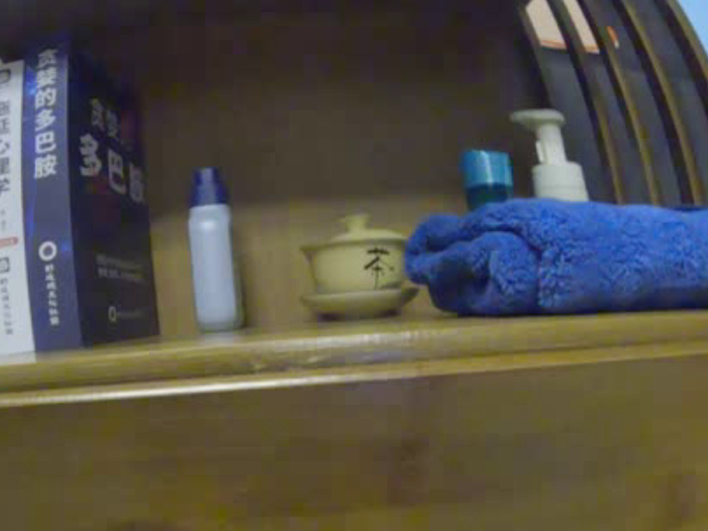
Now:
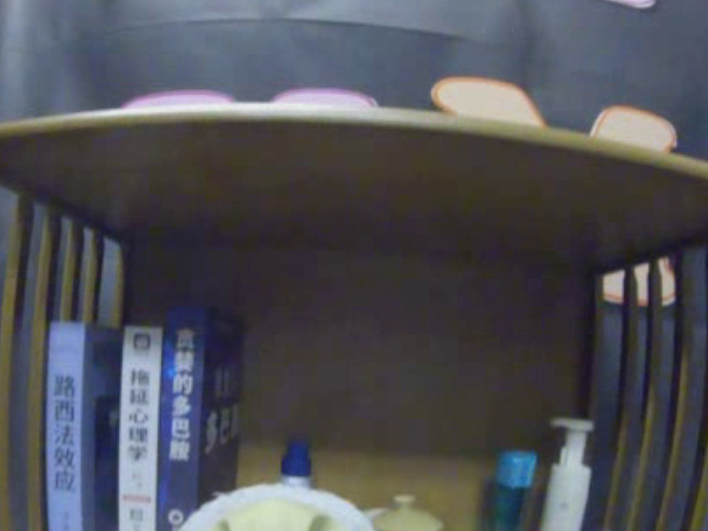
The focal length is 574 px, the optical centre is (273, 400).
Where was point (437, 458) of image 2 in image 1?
[383, 197]
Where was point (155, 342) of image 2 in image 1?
[16, 72]
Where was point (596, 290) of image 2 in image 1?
[524, 24]
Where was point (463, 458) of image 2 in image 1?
[415, 192]
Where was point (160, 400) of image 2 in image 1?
[21, 122]
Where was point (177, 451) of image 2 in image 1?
[43, 167]
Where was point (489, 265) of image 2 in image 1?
[397, 12]
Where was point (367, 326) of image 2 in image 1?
[273, 79]
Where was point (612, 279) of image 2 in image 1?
[534, 10]
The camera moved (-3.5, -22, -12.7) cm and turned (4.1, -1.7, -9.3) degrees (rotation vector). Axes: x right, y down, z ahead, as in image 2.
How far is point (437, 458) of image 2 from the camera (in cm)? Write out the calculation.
Match in image 1: (383, 197)
Lens distortion: too large to triangulate
Depth by eye ≈ 61.6 cm
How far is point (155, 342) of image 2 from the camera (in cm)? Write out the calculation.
Match in image 1: (16, 72)
Lens distortion: too large to triangulate
Depth by eye ≈ 47.4 cm
